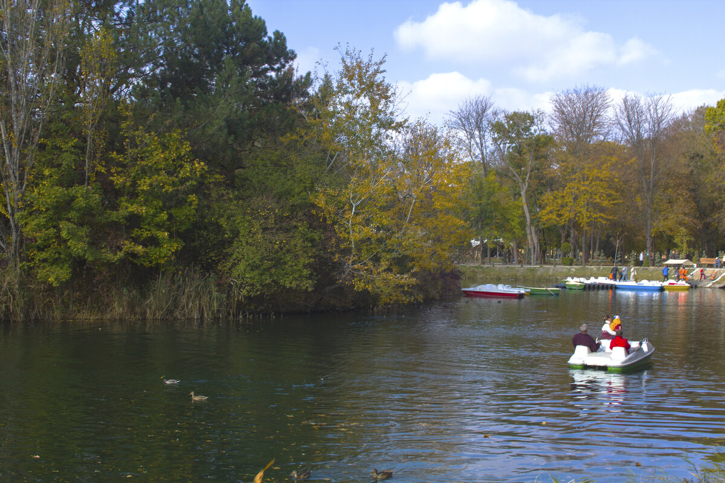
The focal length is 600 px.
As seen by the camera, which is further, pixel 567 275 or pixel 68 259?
pixel 567 275

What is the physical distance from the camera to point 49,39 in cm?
2414

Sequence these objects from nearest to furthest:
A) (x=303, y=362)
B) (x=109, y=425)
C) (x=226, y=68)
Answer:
(x=109, y=425)
(x=303, y=362)
(x=226, y=68)

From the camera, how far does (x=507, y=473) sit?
859 centimetres

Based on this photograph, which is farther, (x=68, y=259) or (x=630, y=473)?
(x=68, y=259)

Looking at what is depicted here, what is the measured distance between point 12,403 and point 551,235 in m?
73.6

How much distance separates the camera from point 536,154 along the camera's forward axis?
65688 mm

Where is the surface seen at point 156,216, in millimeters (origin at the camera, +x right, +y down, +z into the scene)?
(-8752, -1064, 25438)

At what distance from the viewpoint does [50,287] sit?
25391 millimetres

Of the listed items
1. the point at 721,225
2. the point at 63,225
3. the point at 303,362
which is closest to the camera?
the point at 303,362

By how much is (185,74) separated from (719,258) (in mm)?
55389

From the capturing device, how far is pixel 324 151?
32188 millimetres

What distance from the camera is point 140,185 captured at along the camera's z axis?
24.8 meters

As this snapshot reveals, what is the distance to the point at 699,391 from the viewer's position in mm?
14031

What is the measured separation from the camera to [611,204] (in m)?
60.8

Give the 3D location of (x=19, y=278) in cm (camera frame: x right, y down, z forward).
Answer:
(-1351, 144, 2359)

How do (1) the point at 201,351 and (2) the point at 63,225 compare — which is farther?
(2) the point at 63,225

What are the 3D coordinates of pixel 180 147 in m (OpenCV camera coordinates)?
(-7.97, -4.12, 26.31)

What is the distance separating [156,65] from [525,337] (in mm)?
20431

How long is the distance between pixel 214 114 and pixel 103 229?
22.9 ft

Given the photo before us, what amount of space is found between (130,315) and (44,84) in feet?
32.9

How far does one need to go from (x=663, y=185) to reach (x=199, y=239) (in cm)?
5153

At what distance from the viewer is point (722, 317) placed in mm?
29766
